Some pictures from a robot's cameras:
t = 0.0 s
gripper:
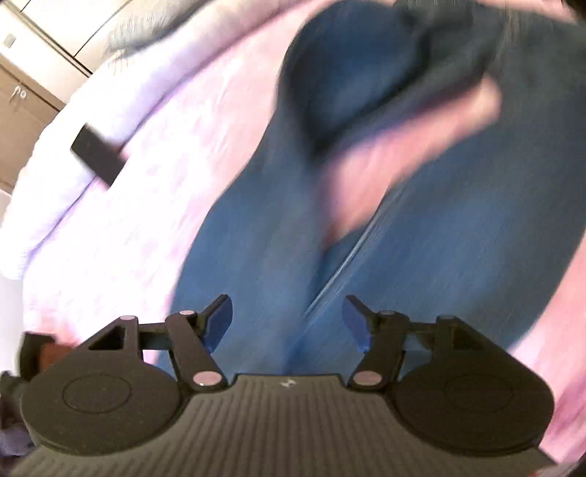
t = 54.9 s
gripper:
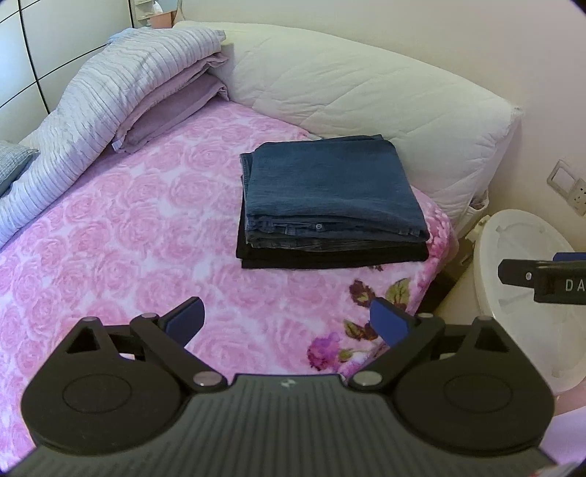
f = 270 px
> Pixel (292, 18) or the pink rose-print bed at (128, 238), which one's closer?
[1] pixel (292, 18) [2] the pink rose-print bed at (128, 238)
2
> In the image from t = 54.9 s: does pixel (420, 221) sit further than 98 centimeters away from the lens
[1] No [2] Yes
1
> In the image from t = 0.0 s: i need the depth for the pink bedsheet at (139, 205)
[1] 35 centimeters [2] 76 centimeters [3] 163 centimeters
1
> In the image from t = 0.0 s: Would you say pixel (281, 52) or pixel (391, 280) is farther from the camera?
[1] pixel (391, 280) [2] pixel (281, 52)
2
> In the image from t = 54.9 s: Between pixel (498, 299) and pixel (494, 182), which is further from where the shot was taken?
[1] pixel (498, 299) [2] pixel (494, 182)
2
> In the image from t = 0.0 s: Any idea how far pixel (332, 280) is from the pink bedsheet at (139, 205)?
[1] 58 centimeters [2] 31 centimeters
2
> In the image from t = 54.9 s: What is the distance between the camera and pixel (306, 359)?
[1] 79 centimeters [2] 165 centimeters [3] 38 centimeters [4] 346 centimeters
3
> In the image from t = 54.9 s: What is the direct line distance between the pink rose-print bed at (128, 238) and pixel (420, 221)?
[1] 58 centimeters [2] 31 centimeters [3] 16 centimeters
1
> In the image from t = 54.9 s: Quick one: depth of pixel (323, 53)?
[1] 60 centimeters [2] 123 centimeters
1
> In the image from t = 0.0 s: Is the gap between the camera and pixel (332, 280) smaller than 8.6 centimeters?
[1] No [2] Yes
1
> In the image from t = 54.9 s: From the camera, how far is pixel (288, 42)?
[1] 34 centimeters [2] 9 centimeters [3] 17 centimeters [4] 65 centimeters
4
